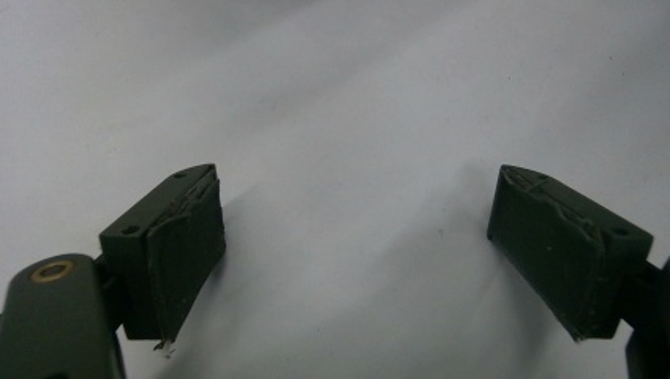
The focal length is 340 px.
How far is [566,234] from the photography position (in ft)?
0.21

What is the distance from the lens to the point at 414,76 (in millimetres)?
130

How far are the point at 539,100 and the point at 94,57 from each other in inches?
6.69

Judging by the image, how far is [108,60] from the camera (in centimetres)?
13.1

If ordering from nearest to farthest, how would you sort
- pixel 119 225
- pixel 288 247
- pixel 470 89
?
pixel 119 225 → pixel 288 247 → pixel 470 89

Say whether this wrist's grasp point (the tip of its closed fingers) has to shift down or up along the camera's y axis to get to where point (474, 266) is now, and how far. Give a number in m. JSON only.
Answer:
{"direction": "down", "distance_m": 0.020}

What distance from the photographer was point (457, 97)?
0.13 metres

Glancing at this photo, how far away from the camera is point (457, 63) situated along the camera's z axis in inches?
5.25

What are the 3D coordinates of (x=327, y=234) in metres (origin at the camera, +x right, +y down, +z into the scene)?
(-0.002, 0.013, 0.102)

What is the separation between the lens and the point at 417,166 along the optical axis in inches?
4.45

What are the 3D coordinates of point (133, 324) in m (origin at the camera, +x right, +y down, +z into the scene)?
(-0.037, 0.025, 0.063)

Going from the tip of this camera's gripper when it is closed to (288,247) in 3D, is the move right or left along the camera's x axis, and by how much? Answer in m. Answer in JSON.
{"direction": "left", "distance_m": 0.024}

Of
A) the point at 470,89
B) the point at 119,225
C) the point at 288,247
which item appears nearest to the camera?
the point at 119,225

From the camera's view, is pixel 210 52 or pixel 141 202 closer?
pixel 141 202

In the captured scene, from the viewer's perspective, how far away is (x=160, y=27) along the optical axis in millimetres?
139

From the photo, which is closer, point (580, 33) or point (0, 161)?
point (0, 161)

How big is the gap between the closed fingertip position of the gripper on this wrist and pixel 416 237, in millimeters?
21

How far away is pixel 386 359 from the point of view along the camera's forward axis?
3.46 inches

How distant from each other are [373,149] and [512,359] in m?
0.07

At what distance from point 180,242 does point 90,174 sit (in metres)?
0.06

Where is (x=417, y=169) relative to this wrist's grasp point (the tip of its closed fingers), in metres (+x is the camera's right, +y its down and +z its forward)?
(0.017, -0.009, 0.001)

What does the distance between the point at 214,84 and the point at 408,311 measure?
103mm

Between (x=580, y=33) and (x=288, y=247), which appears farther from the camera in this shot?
(x=580, y=33)

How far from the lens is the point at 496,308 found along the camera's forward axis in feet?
0.31

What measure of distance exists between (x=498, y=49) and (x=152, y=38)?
0.14m

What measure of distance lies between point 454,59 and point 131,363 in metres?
0.14

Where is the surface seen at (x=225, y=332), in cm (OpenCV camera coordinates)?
(-2.9, 3.8, 9.0)
